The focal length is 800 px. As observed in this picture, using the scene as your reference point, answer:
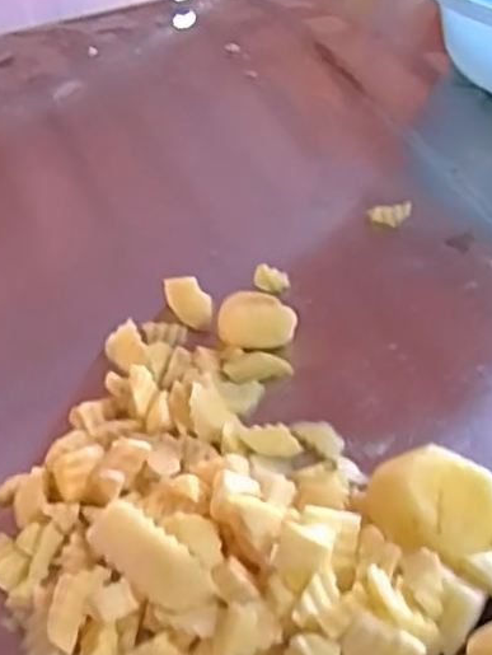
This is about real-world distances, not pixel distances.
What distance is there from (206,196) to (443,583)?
197.3 cm

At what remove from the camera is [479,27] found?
1.968 feet

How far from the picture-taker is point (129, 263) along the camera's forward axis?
255.9 centimetres

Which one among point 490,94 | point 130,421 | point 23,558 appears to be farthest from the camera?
point 490,94

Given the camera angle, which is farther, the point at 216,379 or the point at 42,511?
the point at 216,379

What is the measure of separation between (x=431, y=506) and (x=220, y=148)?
1.827m

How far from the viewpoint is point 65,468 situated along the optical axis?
1.399ft

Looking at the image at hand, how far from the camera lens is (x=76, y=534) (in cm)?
41.5

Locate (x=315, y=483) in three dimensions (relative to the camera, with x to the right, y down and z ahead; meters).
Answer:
(0.038, 0.084, 0.426)

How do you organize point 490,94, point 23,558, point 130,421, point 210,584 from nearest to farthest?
point 210,584 < point 23,558 < point 130,421 < point 490,94

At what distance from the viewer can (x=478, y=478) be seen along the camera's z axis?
395mm

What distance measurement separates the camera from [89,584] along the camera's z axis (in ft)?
1.274

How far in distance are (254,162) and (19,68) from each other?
135.9 centimetres

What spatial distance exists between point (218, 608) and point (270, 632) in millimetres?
32

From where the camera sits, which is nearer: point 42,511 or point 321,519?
point 321,519

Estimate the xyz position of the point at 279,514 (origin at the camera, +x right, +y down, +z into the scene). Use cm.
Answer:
(1.7, 9.1, 38.7)

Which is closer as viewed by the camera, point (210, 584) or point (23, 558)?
point (210, 584)

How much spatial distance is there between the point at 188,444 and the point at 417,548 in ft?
0.465

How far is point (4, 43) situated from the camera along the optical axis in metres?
0.785

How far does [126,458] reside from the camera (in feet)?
1.404

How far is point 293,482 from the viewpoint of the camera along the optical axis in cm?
42.9

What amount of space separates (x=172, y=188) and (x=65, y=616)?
79.34 inches

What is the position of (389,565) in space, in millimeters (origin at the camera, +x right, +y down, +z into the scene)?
(69, 114, 376)
